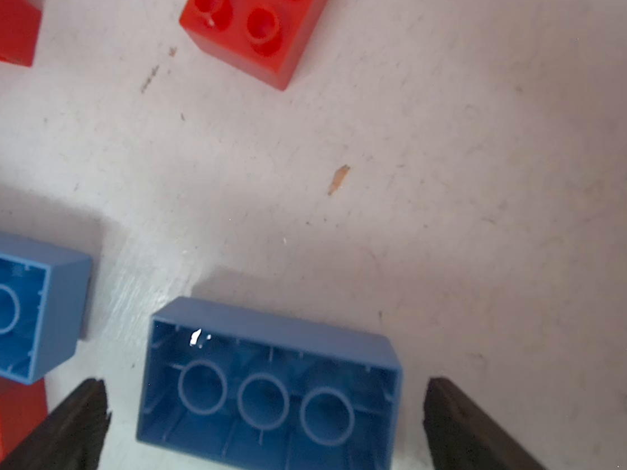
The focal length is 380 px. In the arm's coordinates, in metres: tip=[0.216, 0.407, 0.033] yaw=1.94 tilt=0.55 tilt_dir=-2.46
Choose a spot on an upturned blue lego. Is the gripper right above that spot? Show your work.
Upturned blue lego: at (269, 409)
Spot straight below the gripper: (261, 388)
Offset right in the image ≈ 0.002 m
Offset up in the image ≈ -0.005 m
Image right, in the arm's axes = (cos(yaw), sin(yaw)) = (cos(1.94), sin(1.94)) = (-0.361, 0.933)
Image up, in the arm's axes = (-sin(yaw), cos(yaw)) = (-0.933, -0.361)
Move = offset right * image right + offset up * image up = 0.002 * (-0.361, 0.933) + (-0.005) * (-0.933, -0.361) = (0.004, 0.004) m
Goal = tip + move = (0.216, 0.407) + (0.004, 0.004) = (0.220, 0.411) m
Length of the move = sqrt(0.004^2 + 0.004^2) = 0.006 m
Lined up (within 0.02 m)? 0.006 < 0.02, so yes
